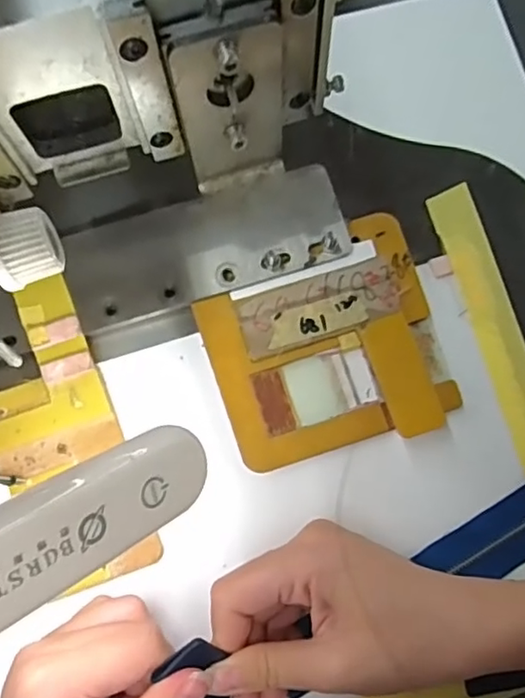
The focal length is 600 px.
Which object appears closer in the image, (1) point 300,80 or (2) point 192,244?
(1) point 300,80

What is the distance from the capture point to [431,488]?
28.8 cm

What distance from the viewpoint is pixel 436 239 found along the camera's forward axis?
326mm

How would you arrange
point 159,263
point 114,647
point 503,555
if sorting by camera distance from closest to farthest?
point 114,647, point 503,555, point 159,263

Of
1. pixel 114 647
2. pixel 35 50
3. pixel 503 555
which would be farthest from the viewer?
pixel 503 555

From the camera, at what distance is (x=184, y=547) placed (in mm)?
282

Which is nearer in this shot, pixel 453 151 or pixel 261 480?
pixel 261 480

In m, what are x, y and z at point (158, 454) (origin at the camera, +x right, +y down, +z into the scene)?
(-0.029, 0.031, 0.171)

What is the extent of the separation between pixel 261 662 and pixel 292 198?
0.224 metres

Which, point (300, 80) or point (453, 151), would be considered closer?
point (300, 80)

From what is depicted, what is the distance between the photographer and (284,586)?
218 mm

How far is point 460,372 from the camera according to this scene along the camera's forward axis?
0.306m

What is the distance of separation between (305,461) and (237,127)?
0.156 m

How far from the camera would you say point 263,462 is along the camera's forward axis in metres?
0.292

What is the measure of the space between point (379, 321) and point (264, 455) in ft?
0.289

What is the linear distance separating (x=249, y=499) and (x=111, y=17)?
19.9 cm

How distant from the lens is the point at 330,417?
11.73 inches

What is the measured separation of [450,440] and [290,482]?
0.085 metres

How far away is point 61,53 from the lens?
25.0 centimetres

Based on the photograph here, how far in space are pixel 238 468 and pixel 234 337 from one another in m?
0.066

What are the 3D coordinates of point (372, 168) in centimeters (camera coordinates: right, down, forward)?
(6.0, -9.3, 34.0)

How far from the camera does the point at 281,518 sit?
286mm

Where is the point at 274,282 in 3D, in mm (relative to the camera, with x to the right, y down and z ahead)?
(7, -31, 312)
